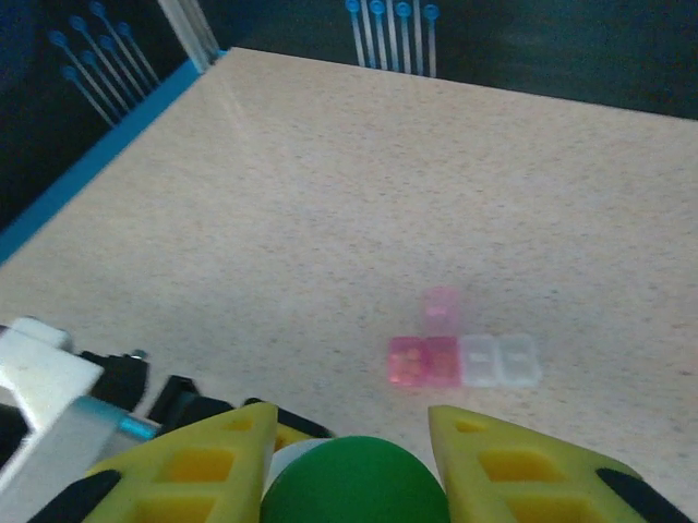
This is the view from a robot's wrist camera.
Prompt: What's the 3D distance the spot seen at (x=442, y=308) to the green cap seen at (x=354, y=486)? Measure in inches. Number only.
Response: 12.8

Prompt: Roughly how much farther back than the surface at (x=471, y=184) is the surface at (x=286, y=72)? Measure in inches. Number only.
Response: 7.5

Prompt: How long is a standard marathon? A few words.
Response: About 42.2 kilometres

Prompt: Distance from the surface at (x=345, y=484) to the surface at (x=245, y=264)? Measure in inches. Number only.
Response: 16.2

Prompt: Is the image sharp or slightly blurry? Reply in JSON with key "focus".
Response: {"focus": "slightly blurry"}

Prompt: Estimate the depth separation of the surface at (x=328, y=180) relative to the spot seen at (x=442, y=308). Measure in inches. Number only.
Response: 4.8

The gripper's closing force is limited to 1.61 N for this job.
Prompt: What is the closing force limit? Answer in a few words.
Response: 1.61 N

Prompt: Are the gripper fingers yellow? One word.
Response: Yes

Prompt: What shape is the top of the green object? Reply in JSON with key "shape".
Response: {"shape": "rounded"}

